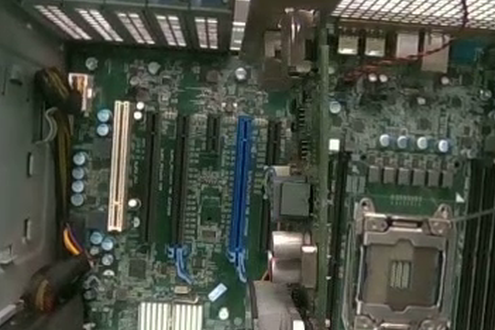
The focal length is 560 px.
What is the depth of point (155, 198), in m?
0.376
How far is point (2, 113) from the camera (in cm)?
27.3
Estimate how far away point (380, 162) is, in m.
0.383
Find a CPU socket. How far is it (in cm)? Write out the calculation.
Location: (401, 255)
Opposite edges: (346, 269), (451, 277)
Span in the image = √((451 − 346)² + (277 − 269)²) = 105 px
Real span ≈ 7.6 cm
Depth = focal length × real span / span in the image = 560 × 7.6 / 105 = 40.5 cm
